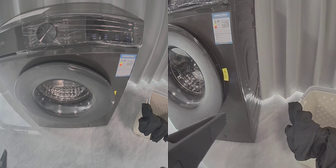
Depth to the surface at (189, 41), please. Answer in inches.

15.5in, roughly.

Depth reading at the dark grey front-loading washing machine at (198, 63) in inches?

I'd estimate 17.5in.

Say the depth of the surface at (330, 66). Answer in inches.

Roughly 31.7in from the viewpoint.

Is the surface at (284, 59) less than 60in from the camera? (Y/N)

Y

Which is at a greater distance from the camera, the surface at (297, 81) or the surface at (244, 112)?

I think the surface at (297, 81).

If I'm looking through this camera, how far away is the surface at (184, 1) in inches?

The surface at (184, 1) sits about 13.7in away.

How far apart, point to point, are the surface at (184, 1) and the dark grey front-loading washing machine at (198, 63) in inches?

Roughly 9.2in in a straight line.

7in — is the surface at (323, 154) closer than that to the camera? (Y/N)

N

